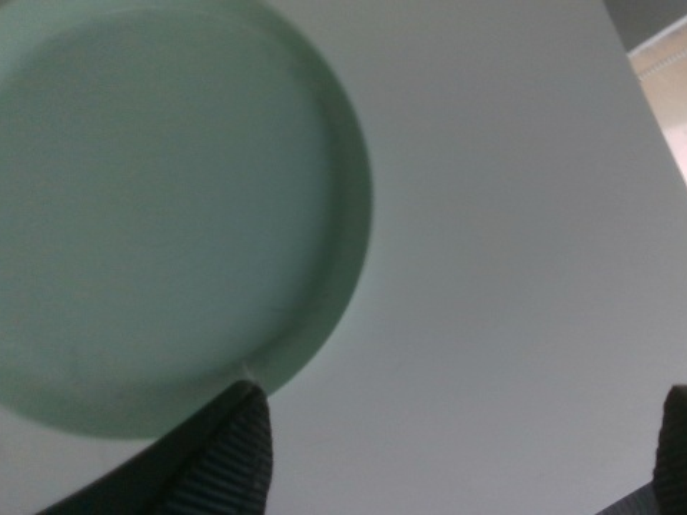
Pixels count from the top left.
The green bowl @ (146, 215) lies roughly 22.0 cm from the fingertips.
